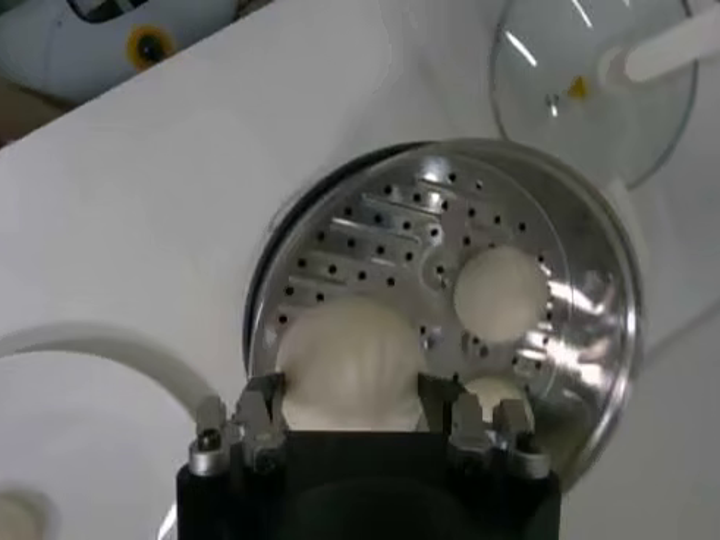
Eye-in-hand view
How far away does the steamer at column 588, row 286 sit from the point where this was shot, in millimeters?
about 413 mm
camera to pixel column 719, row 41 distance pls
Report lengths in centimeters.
about 53.4 cm
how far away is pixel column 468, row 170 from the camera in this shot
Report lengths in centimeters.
about 39.2 cm
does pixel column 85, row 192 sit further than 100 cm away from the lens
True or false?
false
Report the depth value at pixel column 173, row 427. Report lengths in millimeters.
about 496 mm
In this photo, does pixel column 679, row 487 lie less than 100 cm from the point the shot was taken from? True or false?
true
